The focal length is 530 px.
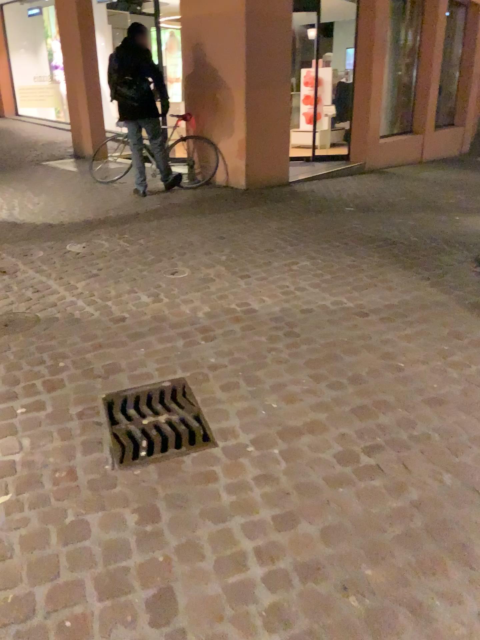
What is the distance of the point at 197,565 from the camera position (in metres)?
1.53

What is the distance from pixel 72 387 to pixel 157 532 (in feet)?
3.17

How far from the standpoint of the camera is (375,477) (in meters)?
1.85

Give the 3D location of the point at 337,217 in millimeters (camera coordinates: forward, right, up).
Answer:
(4977, 924, 895)

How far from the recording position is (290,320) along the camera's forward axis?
3006 millimetres

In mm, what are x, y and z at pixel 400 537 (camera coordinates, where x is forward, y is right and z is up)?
(1612, 489, -682)

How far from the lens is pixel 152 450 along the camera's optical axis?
201cm

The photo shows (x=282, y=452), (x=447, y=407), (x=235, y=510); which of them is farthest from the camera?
(x=447, y=407)

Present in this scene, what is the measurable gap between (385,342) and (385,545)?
1317 millimetres

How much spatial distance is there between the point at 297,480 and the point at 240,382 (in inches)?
26.7

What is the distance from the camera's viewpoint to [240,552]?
156 centimetres

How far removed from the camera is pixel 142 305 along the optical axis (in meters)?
3.20

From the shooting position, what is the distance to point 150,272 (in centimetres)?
370

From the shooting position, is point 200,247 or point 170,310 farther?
point 200,247

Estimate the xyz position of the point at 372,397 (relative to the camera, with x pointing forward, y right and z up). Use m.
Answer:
(2.30, 0.58, -0.37)

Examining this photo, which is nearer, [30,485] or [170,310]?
[30,485]

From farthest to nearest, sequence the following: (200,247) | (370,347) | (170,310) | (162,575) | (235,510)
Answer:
(200,247), (170,310), (370,347), (235,510), (162,575)

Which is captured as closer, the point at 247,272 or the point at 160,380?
the point at 160,380

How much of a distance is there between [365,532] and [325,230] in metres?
3.33

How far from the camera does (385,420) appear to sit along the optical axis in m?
2.15

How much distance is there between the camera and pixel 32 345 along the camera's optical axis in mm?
2725

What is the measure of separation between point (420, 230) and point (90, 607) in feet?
13.3

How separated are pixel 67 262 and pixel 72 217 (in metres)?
1.26
